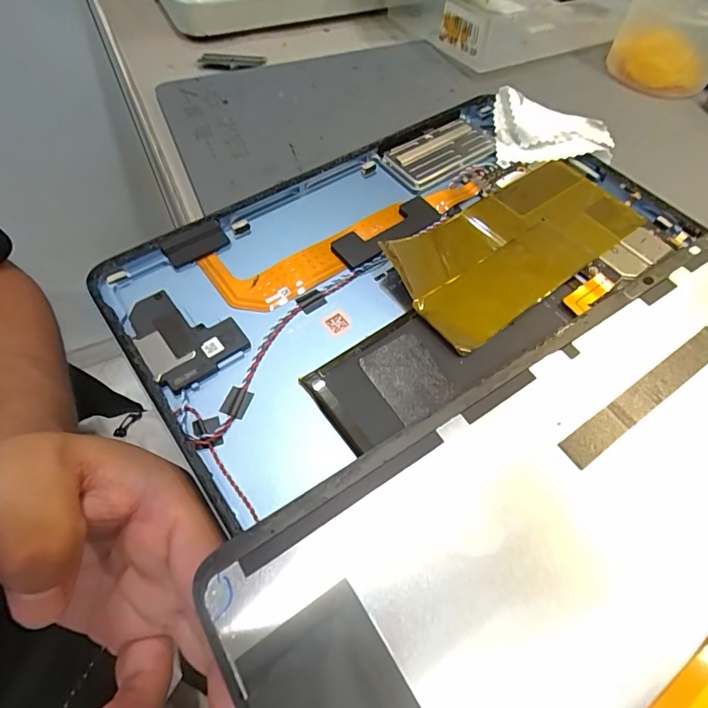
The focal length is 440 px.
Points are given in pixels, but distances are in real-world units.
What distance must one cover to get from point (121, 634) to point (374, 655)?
106mm

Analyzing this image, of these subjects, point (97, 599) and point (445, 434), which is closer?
point (445, 434)

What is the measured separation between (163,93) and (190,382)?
0.190m

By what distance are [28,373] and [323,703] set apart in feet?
0.689

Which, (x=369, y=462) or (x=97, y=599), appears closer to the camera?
(x=369, y=462)

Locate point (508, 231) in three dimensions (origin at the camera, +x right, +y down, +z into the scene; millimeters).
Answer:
(66, -53, 186)

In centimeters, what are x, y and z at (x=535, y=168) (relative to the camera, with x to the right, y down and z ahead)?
(8.9, -9.0, 21.0)

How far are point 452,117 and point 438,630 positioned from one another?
0.229m

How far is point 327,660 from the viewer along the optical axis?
0.339ft

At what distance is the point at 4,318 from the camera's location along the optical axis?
0.262 metres

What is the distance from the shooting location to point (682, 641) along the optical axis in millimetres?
109

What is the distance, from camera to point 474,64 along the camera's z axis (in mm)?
260

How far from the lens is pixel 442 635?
0.107 meters

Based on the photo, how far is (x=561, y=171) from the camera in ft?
0.679

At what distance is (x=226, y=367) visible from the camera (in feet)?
0.502

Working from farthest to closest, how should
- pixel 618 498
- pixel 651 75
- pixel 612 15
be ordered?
pixel 612 15
pixel 651 75
pixel 618 498

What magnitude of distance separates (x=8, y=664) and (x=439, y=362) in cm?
30.2

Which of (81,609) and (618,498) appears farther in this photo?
(81,609)

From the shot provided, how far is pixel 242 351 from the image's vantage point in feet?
0.509

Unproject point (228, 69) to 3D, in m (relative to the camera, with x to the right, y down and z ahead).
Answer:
(-0.076, -0.172, 0.266)

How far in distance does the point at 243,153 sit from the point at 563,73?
21.5 centimetres

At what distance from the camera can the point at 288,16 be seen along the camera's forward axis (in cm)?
28.7

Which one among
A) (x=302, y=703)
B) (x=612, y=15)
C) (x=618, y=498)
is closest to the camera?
(x=302, y=703)
